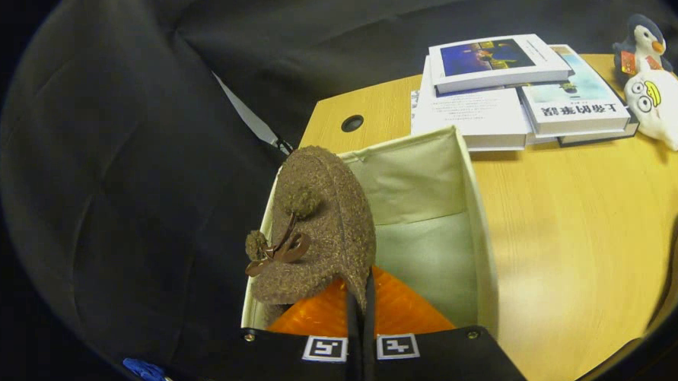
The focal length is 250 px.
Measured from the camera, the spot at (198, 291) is 0.619 meters away.
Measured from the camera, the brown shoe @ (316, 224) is 0.141 meters away.
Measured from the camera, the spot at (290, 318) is 0.093 meters away.
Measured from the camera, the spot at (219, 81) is 0.734 meters away.
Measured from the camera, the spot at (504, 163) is 0.307 meters away.
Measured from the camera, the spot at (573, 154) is 0.243 meters away.
